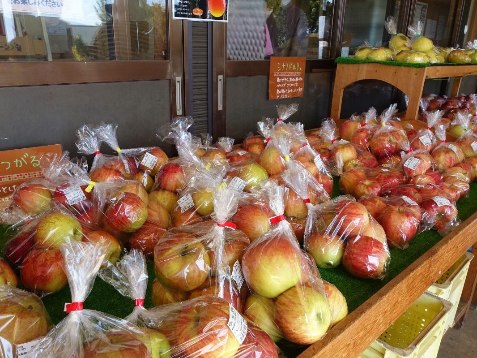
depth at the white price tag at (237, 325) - 66.7 centimetres
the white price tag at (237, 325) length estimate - 5.7 centimetres
